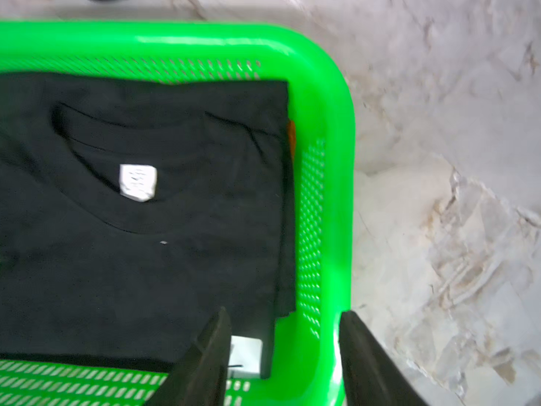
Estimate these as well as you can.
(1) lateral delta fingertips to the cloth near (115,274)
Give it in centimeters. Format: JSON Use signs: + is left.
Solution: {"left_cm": 15.9}
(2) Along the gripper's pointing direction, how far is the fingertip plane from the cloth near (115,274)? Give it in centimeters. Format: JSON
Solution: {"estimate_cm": 10.5}
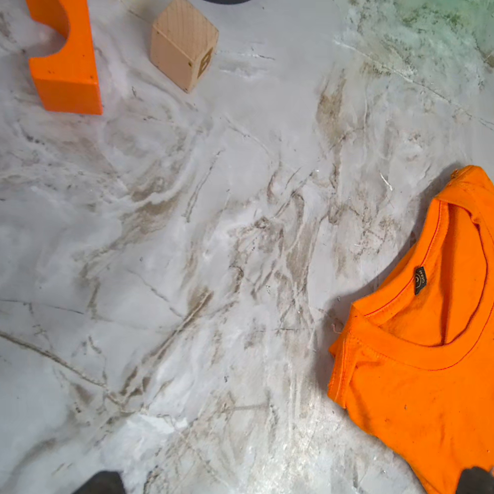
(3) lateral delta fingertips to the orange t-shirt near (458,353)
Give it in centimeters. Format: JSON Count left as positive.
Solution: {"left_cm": -14.4}
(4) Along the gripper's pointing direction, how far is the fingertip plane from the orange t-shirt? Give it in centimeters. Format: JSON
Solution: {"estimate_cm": 17.9}
